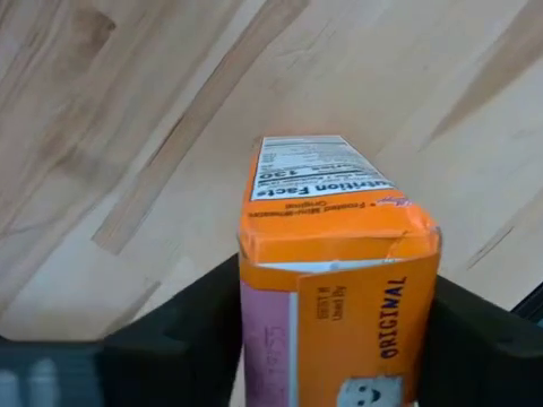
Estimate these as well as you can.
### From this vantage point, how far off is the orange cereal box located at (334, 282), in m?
0.07 m

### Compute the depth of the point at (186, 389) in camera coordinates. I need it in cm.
6 cm

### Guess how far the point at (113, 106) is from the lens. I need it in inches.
7 in

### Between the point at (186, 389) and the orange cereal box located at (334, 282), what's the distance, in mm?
32 mm

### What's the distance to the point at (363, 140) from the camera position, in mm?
191 mm

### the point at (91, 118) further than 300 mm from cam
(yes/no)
No

